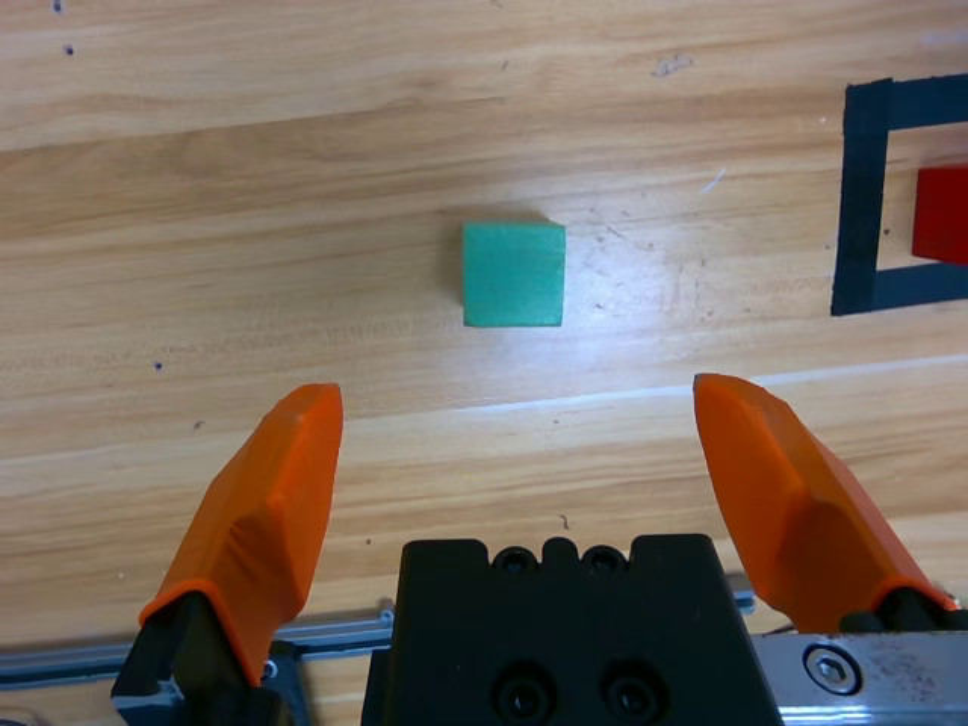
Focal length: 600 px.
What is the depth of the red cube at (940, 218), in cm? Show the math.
Actual span ≈ 4.0 cm
Endpoints: (940, 168), (940, 260)
Span in pixels = 260 − 168 = 92 px
Depth = focal length × actual span / span in pixels = 600 × 4.0 / 92 = 26.1 cm
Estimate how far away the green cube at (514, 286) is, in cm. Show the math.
Actual span ≈ 4.0 cm
Endpoints: (514, 223), (514, 325)
Span in pixels = 325 − 223 = 102 px
Depth = focal length × actual span / span in pixels = 600 × 4.0 / 102 = 23.5 cm
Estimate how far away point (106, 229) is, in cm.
26.4
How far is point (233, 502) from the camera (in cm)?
9.7
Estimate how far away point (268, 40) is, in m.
0.24
